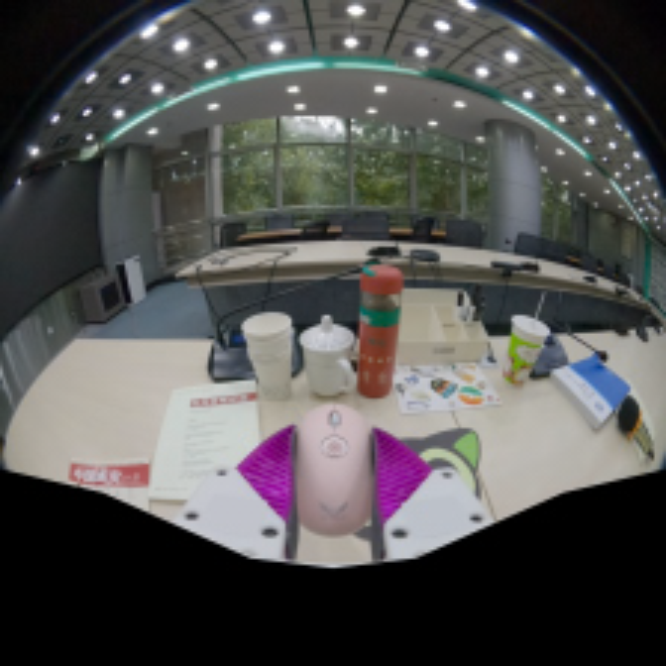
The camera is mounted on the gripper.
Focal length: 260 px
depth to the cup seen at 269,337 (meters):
0.378
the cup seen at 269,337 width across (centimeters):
6.9
